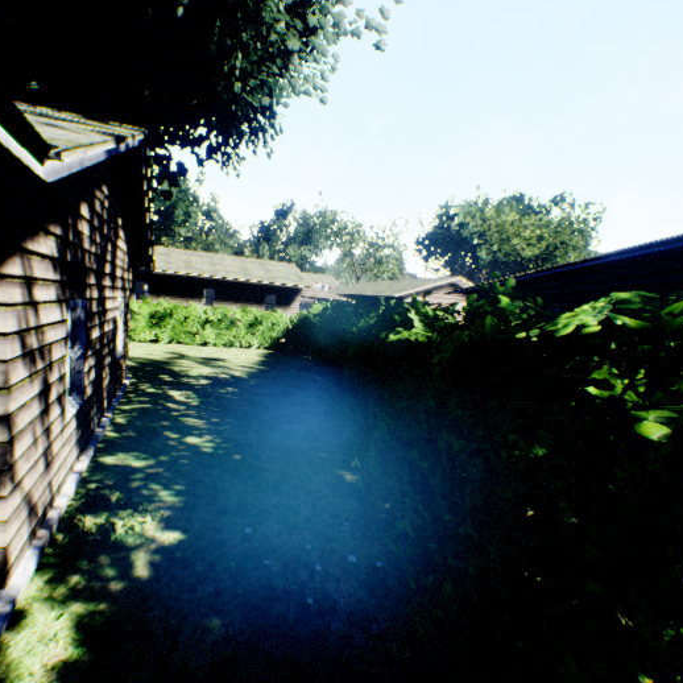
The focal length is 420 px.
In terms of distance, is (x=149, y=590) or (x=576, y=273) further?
(x=576, y=273)

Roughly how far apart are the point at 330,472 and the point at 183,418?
4.20 meters

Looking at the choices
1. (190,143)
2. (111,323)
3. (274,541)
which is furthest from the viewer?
(190,143)

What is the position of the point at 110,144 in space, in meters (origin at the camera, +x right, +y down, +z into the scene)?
(-2.20, -1.85, 3.96)

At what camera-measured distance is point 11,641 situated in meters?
3.18

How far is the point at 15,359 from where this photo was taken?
347 centimetres

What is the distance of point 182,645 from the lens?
3.36 metres

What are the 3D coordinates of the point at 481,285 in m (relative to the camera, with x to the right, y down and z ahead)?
(1.14, -0.45, 3.55)

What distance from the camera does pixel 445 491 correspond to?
3375 millimetres

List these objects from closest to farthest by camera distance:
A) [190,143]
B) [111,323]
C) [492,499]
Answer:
[492,499] < [111,323] < [190,143]

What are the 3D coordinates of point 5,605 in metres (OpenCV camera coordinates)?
(-2.79, 2.20, 3.29)

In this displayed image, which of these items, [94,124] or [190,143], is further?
[190,143]

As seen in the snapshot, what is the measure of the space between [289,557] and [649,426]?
14.8 feet

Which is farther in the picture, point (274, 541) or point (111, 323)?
point (111, 323)

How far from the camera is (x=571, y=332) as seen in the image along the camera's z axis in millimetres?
2292

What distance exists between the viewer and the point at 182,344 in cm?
2383

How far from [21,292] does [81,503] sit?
3252 mm

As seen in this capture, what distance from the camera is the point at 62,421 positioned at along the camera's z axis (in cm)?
514

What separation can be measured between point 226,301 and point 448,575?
3270cm

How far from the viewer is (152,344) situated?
22.5 metres

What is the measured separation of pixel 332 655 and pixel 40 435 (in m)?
3.60

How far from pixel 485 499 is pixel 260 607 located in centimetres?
260

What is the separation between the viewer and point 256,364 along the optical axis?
1919cm
